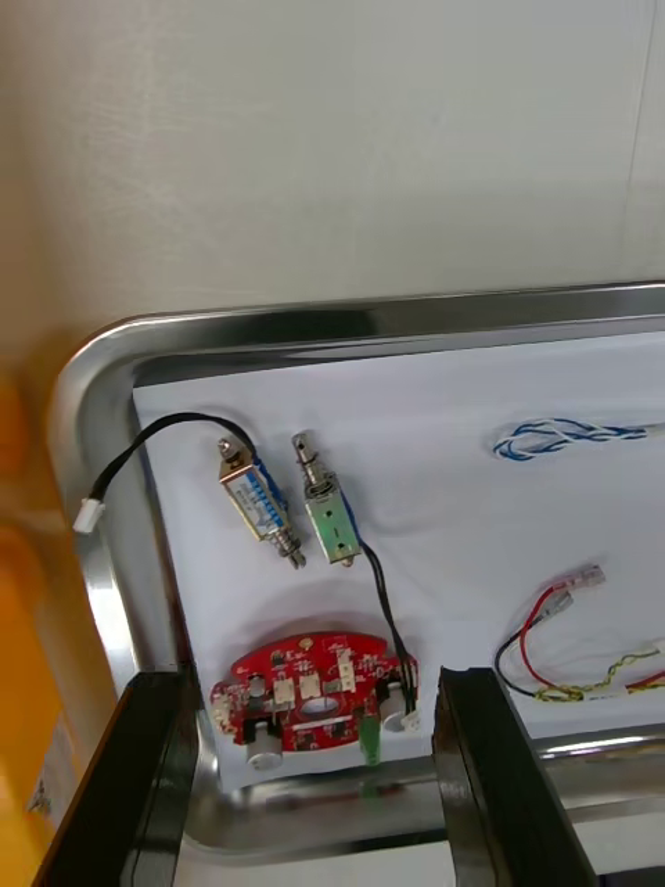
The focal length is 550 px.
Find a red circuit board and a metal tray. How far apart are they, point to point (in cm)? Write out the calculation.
Red circuit board: at (315, 690), depth ≈ 23.2 cm
Metal tray: at (132, 592), depth ≈ 19.6 cm
Difference across the image ≈ 8.4 cm
Depth difference = 23.2 − 19.6 = 3.6 cm
Total distance = √(difference across the image² + depth difference²) = √(8.4² + 3.6²) = 9.1 cm
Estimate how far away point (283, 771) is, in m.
0.271
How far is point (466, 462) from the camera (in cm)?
21.5
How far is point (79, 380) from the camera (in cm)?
15.9
